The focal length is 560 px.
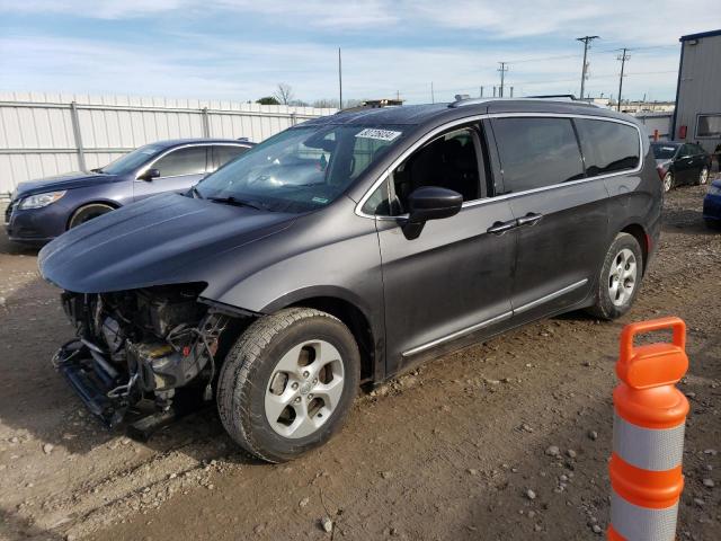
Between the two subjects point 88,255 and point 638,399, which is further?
point 88,255

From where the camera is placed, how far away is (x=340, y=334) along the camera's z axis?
2885 mm

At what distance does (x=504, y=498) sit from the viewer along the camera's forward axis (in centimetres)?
260

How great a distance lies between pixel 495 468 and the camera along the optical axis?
2.84m

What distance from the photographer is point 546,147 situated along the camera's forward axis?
4.00m

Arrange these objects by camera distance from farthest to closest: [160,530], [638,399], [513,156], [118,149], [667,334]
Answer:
1. [118,149]
2. [667,334]
3. [513,156]
4. [160,530]
5. [638,399]

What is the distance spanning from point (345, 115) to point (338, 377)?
1963 mm

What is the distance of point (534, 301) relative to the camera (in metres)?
3.90

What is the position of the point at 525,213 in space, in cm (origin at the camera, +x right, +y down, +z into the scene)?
(109, -38, 368)

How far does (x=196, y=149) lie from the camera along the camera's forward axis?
846 cm

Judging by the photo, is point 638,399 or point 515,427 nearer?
point 638,399

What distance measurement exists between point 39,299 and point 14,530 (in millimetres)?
3805

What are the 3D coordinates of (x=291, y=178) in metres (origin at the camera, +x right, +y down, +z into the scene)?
(-0.44, -0.58, 3.50)

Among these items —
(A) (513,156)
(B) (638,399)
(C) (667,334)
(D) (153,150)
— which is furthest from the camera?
(D) (153,150)

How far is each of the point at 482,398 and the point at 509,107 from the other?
6.47 ft

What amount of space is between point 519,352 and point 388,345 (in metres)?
1.56

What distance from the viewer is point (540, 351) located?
4281 millimetres

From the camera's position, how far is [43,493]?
2691 millimetres

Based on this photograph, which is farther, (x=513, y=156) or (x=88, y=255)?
(x=513, y=156)

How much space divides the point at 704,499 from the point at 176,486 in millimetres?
2477

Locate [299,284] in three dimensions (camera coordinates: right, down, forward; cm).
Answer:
(-30, 7, 271)

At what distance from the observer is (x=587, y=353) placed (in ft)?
13.8

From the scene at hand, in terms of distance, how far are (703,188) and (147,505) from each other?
1686 cm
